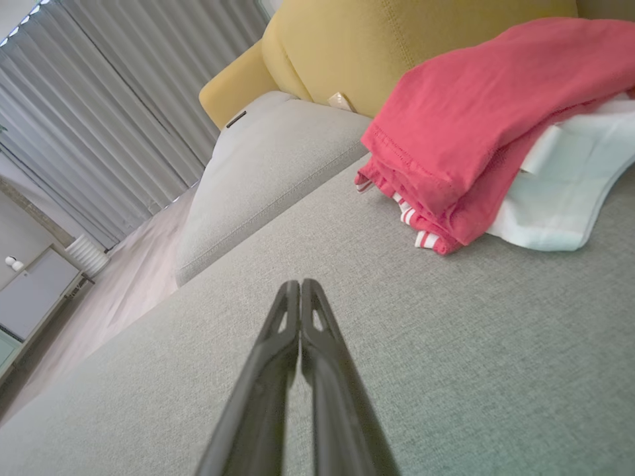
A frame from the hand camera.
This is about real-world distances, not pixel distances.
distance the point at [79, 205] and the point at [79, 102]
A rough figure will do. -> 4ft
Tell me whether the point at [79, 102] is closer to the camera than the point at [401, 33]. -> Nope
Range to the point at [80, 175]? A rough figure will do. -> 11ft
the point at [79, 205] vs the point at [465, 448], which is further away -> The point at [79, 205]
